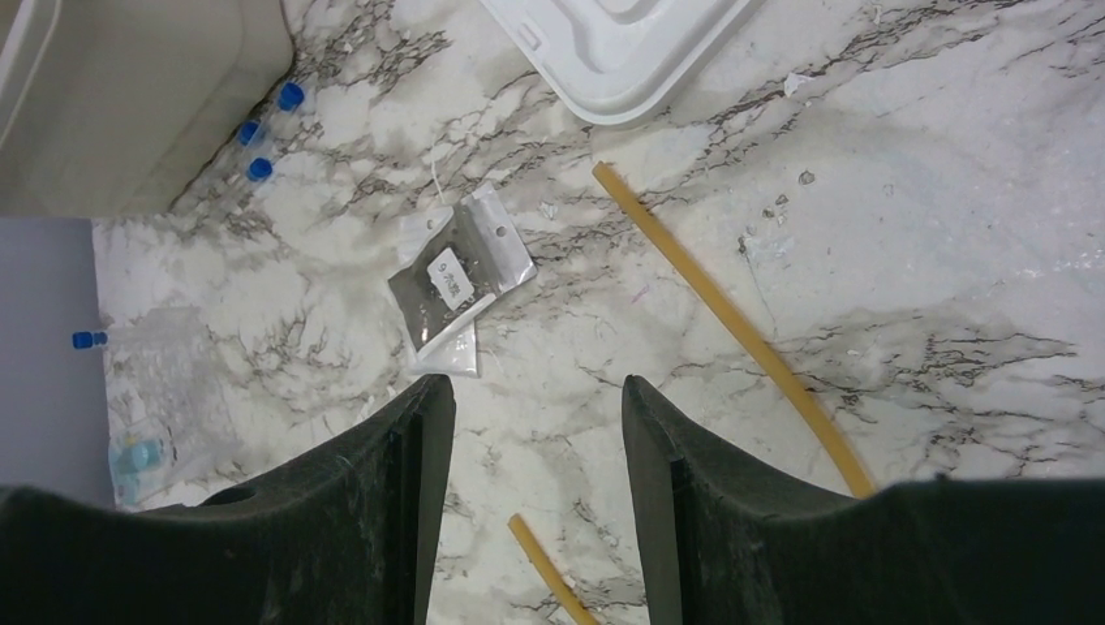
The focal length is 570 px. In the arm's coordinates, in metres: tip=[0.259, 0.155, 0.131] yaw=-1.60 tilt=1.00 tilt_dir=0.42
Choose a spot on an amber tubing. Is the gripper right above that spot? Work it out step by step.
Amber tubing: at (704, 285)
Spot straight below the gripper: (696, 355)
Error right in the image ≈ 0.004 m
Error up in the image ≈ 0.030 m
Image right, in the arm's axes = (cos(yaw), sin(yaw)) = (cos(-1.60), sin(-1.60)) = (-0.029, -1.000)
Image up, in the arm's axes = (-sin(yaw), cos(yaw)) = (1.000, -0.029)
Move = error right * image right + error up * image up = 0.004 * (-0.029, -1.000) + 0.030 * (1.000, -0.029) = (0.030, -0.005) m
Target = tip + move = (0.259, 0.155) + (0.030, -0.005) = (0.289, 0.150) m
Length of the move = sqrt(0.030^2 + (-0.005)^2) = 0.030 m
Lined up (within 0.02 m)? 0.030 >= 0.02, so no
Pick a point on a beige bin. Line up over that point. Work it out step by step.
Beige bin: at (136, 77)
Spot straight below the gripper: (696, 355)
Error right in the image ≈ -0.308 m
Error up in the image ≈ 0.162 m
Image right, in the arm's axes = (cos(yaw), sin(yaw)) = (cos(-1.60), sin(-1.60)) = (-0.029, -1.000)
Image up, in the arm's axes = (-sin(yaw), cos(yaw)) = (1.000, -0.029)
Move = error right * image right + error up * image up = -0.308 * (-0.029, -1.000) + 0.162 * (1.000, -0.029) = (0.171, 0.303) m
Target = tip + move = (0.259, 0.155) + (0.171, 0.303) = (0.430, 0.458) m
Length of the move = sqrt(0.171^2 + 0.303^2) = 0.348 m
Lined up already (within 0.02 m)? 0.348 >= 0.02, so no
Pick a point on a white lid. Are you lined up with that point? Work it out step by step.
White lid: at (615, 51)
Spot straight below the gripper: (696, 355)
Error right in the image ≈ -0.028 m
Error up in the image ≈ 0.132 m
Image right, in the arm's axes = (cos(yaw), sin(yaw)) = (cos(-1.60), sin(-1.60)) = (-0.029, -1.000)
Image up, in the arm's axes = (-sin(yaw), cos(yaw)) = (1.000, -0.029)
Move = error right * image right + error up * image up = -0.028 * (-0.029, -1.000) + 0.132 * (1.000, -0.029) = (0.133, 0.024) m
Target = tip + move = (0.259, 0.155) + (0.133, 0.024) = (0.392, 0.179) m
Length of the move = sqrt(0.133^2 + 0.024^2) = 0.135 m
Lined up (within 0.02 m)? 0.135 >= 0.02, so no
